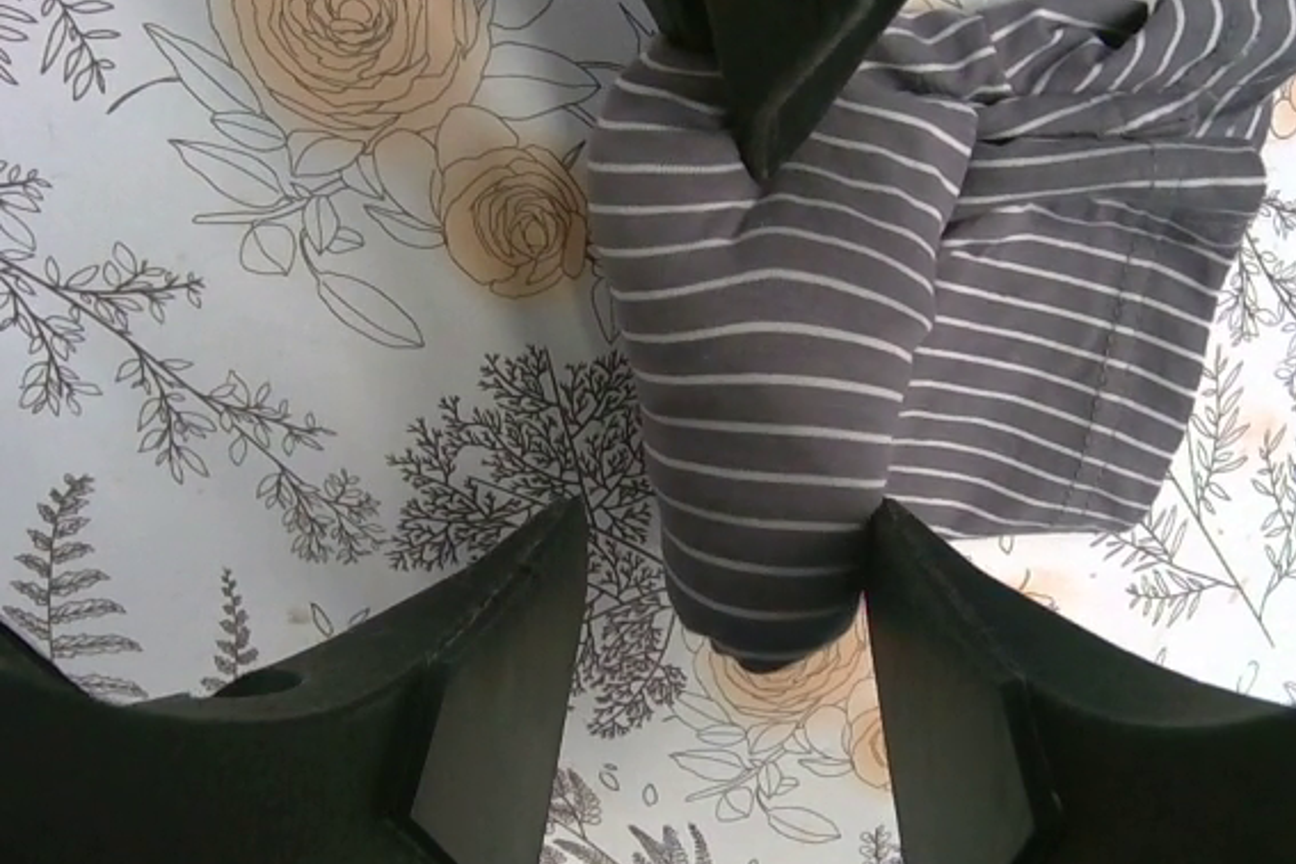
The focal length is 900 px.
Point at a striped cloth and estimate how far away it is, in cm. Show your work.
Location: (952, 316)
Endpoints: (946, 13), (1035, 531)
Apparent span = √((1035 - 946)² + (531 - 13)²) = 526 px
Physical span ≈ 10.1 cm
Depth = focal length · physical span / apparent span = 900 · 10.1 / 526 = 17.3 cm
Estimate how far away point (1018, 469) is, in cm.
17.6
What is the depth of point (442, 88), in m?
0.152
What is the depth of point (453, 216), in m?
0.157
